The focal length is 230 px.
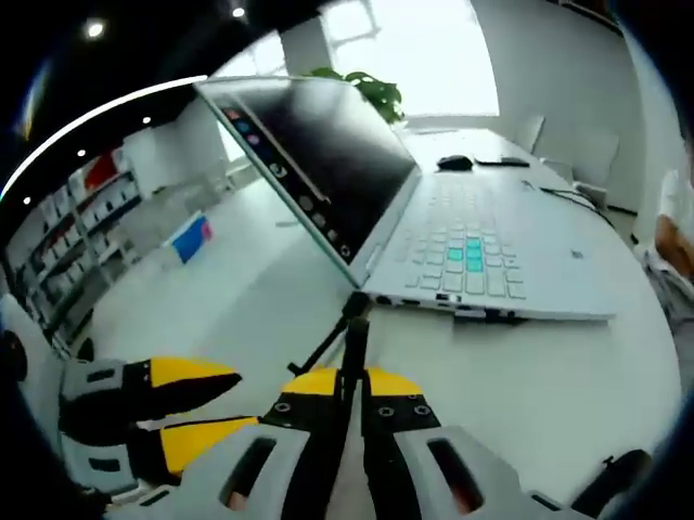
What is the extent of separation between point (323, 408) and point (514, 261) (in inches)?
7.75

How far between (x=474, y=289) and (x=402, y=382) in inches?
4.18

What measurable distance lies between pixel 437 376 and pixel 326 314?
110 mm

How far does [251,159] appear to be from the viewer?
14.8cm

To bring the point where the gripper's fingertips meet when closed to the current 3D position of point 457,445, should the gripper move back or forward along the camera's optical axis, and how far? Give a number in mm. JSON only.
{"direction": "back", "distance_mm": 81}

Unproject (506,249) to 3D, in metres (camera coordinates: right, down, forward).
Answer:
(0.151, -0.012, 0.189)

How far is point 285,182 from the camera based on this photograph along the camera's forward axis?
16.3 centimetres

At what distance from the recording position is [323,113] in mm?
241

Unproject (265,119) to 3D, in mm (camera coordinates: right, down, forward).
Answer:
(-79, -128, 168)

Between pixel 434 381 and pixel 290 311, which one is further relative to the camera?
pixel 290 311

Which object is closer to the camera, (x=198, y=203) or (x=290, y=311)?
(x=290, y=311)

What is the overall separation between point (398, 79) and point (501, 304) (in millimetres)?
2696

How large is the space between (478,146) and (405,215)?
0.782 meters

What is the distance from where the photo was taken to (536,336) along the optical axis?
129 mm

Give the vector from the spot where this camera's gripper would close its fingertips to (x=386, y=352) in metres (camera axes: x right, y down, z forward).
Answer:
(0.013, 0.011, 0.030)

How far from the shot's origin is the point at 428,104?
194.9cm

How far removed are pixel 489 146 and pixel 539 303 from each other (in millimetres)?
922

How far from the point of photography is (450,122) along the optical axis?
197.4cm

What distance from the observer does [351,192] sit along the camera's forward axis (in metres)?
0.221

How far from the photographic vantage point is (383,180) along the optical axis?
0.282 m

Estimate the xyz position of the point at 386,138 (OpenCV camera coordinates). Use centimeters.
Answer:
(5.9, -21.7, 35.9)

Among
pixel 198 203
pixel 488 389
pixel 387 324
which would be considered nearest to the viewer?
pixel 488 389

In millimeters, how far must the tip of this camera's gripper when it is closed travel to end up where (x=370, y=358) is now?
33

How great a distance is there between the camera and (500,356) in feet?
0.423

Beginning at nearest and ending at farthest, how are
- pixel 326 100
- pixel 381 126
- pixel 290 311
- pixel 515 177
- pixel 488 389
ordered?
pixel 488 389 → pixel 290 311 → pixel 326 100 → pixel 381 126 → pixel 515 177

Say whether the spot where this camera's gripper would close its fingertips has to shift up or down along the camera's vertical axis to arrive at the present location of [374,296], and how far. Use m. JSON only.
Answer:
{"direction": "up", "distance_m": 0.027}

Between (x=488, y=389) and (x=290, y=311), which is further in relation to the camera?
(x=290, y=311)
